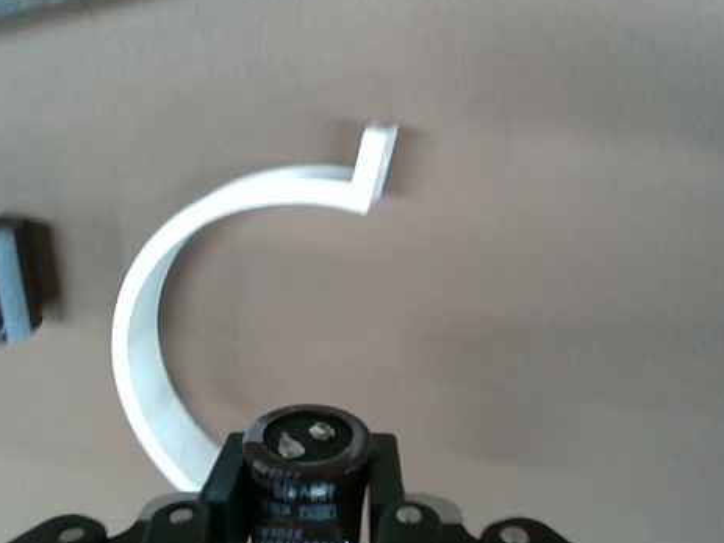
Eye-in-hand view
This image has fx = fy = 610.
Between point x=17, y=442 and the capacitor seen at x=307, y=496, the nearer to the camera turns out to be the capacitor seen at x=307, y=496.
Between point x=666, y=75 and point x=402, y=230, the one lying at greater depth is point x=402, y=230.
Measured from the camera, point x=324, y=238 is 226 millimetres away.
As far as I can tell, point x=355, y=305 is 235 millimetres from the camera.
The z-distance from the camera to point x=285, y=432 is 141 millimetres.
Point x=651, y=379 lies at roughly 227 millimetres from the camera.
The distance separating the capacitor seen at x=307, y=496 and point x=17, y=442 is roughly 236 millimetres.
